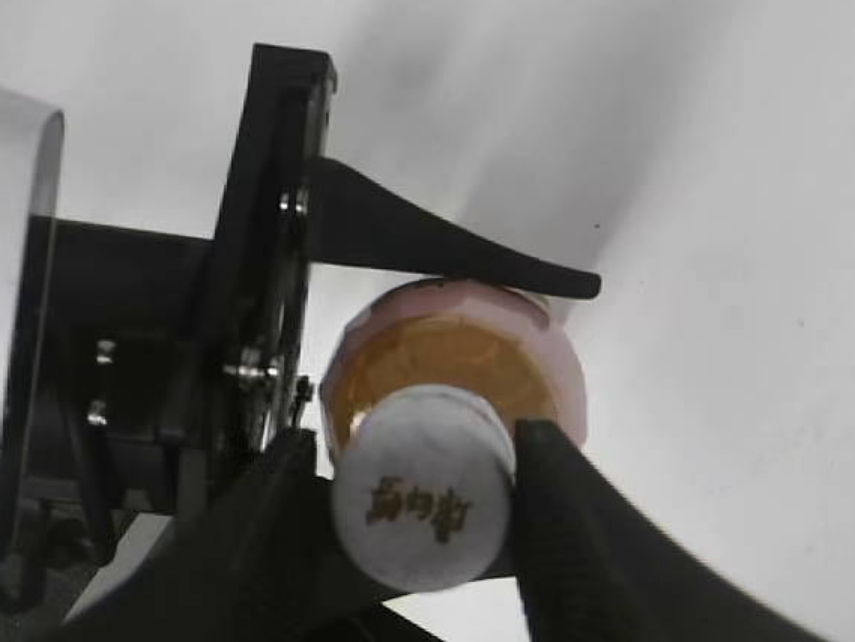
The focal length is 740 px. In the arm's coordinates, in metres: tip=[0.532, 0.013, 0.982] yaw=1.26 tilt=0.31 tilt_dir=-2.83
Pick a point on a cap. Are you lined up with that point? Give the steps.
Cap: at (422, 505)
Where the gripper would land: (416, 480)
Error right in the image: about 0.002 m
Error up in the image: about 0.000 m
Image right, in the arm's axes = (cos(yaw), sin(yaw)) = (cos(1.26), sin(1.26)) = (0.306, 0.952)
Image up, in the arm's axes = (-sin(yaw), cos(yaw)) = (-0.952, 0.306)
Move = error right * image right + error up * image up = 0.002 * (0.306, 0.952) + 0.000 * (-0.952, 0.306) = (0.001, 0.002) m
Goal = tip + move = (0.532, 0.013) + (0.001, 0.002) = (0.533, 0.015) m
Length of the move = sqrt(0.001^2 + 0.002^2) = 0.002 m
Lined up (within 0.02 m)? 0.002 < 0.02, so yes
